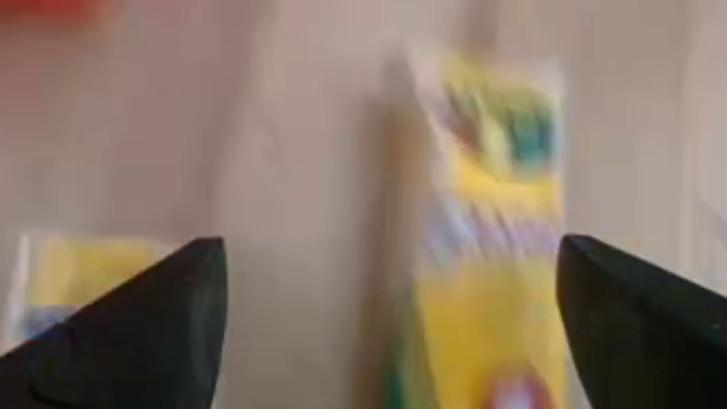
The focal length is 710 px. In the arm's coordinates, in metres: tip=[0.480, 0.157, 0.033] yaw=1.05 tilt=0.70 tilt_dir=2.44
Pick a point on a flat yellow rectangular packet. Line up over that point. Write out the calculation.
Flat yellow rectangular packet: pixel (484, 294)
Spot straight below the gripper: (359, 286)
Gap right in the picture ≈ 0.016 m
Gap up in the picture ≈ -0.004 m
Picture right, in the arm's axes = (cos(yaw), sin(yaw)) = (cos(1.05), sin(1.05)) = (0.498, 0.867)
Picture up, in the arm's axes = (-sin(yaw), cos(yaw)) = (-0.867, 0.498)
Move = gap right × picture right + gap up × picture up = 0.016 × (0.498, 0.867) + (-0.004) × (-0.867, 0.498) = (0.011, 0.012) m
Goal = tip + move = (0.480, 0.157) + (0.011, 0.012) = (0.491, 0.169) m
Length of the move = √(0.011² + 0.012²) = 0.016 m
Already lined up (within 0.02 m)? 0.016 < 0.02, so yes
